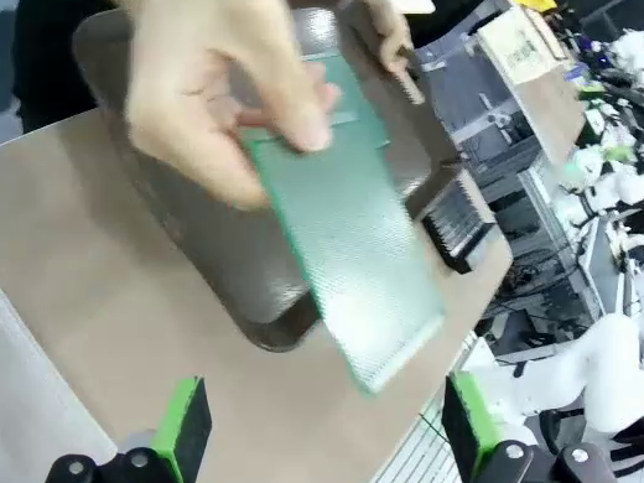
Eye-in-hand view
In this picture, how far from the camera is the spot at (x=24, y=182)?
400 millimetres
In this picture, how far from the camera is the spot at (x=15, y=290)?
364 millimetres
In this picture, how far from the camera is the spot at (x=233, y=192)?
192 millimetres
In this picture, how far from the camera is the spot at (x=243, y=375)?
492 millimetres
